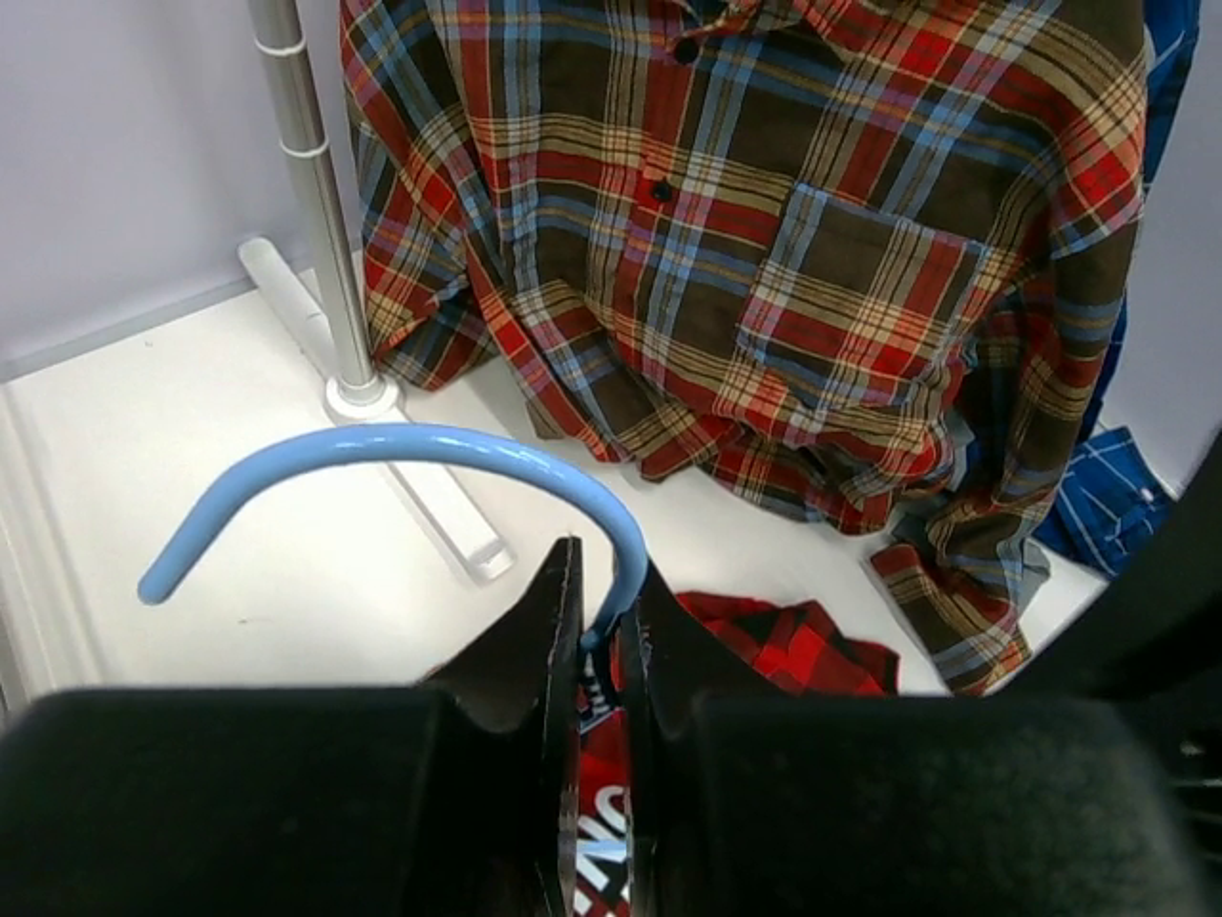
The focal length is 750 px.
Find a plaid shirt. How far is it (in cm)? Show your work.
Pixel: (736, 230)
Edge pixels: (375, 345), (1106, 345)
Apparent span = 1106 - 375 = 731 px
Actual span: about 46.2 cm
Depth = focal length * actual span / apparent span = 750 * 46.2 / 731 = 47.4 cm
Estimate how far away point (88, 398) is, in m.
0.579
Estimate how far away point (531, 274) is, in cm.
51.9
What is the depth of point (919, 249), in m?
0.424
